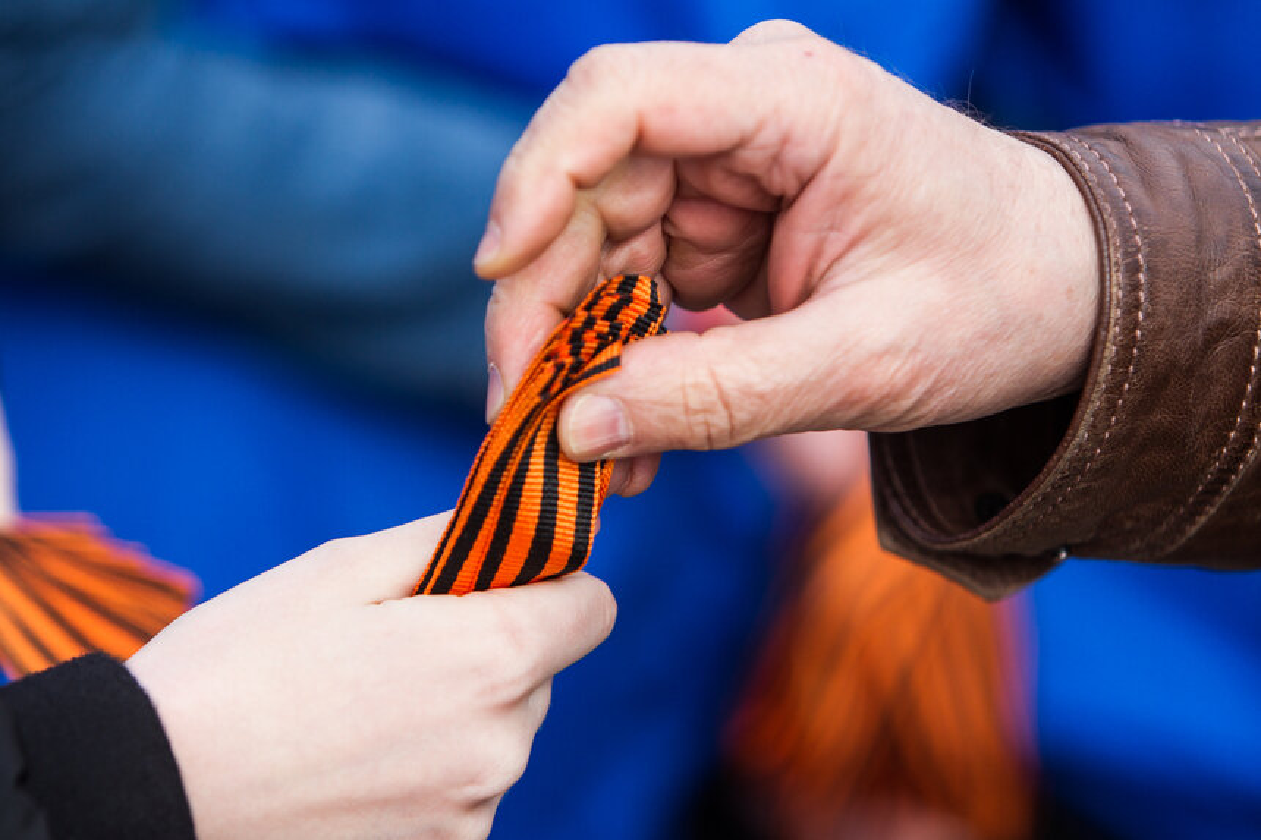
(1) Can you tell whether the orange and black striped ribbon at column 531, row 465 is broader than 7 cm? Answer yes or no.
Solution: No
(2) how far away is the orange and black striped ribbon at column 531, row 465 from the camera in this shot
(in centimetres) Roughly is fine.
Solution: 35 cm
